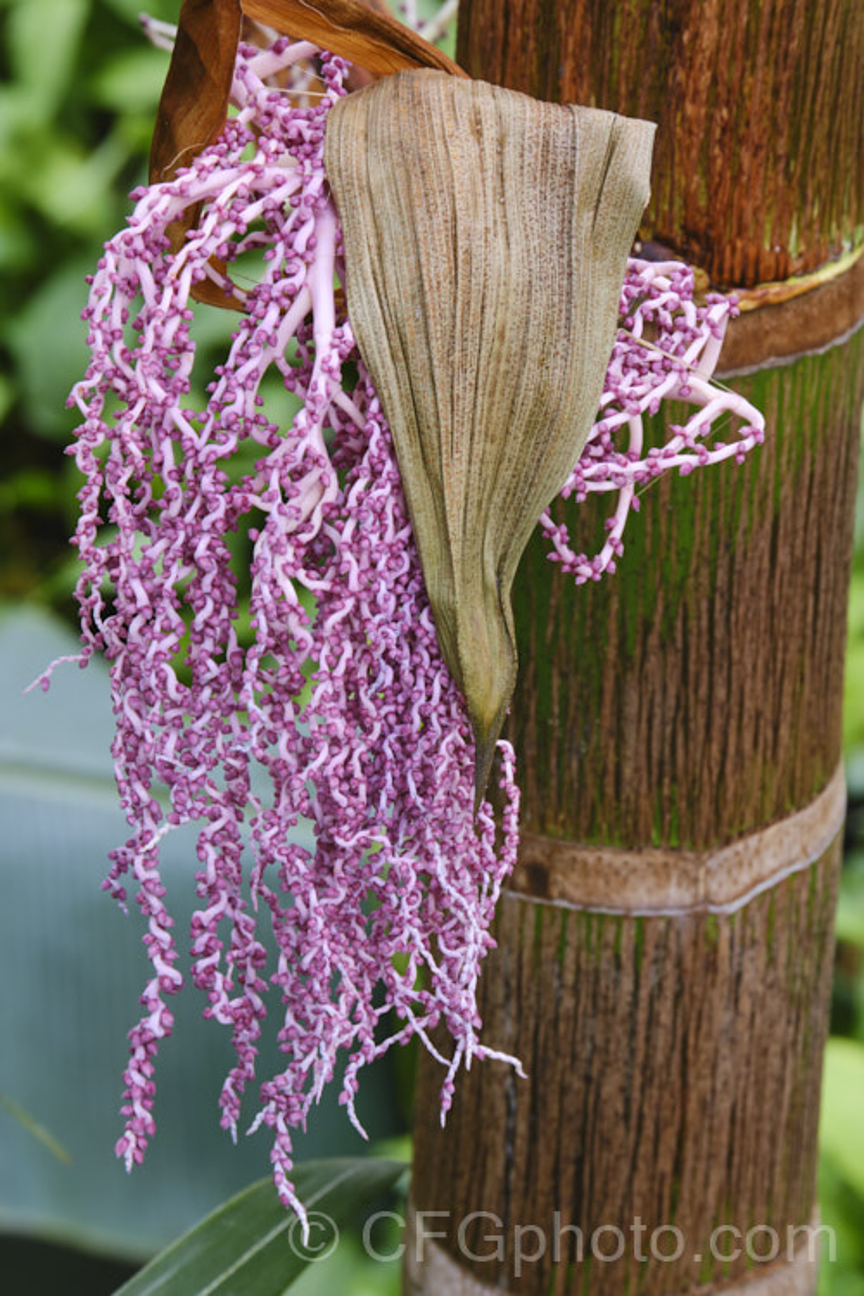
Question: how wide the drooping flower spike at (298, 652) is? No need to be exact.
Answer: Approximately 9 inches.

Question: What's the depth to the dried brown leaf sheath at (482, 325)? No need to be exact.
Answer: Somewhere near 27 inches.

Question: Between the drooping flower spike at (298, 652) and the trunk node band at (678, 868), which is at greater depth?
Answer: The trunk node band is further.

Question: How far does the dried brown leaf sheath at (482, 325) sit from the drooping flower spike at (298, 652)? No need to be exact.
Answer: Estimated: 5 inches.

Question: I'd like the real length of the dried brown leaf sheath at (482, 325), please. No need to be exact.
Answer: Maybe 9 inches.

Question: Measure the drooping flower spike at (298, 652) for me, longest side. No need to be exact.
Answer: 16 inches or so.

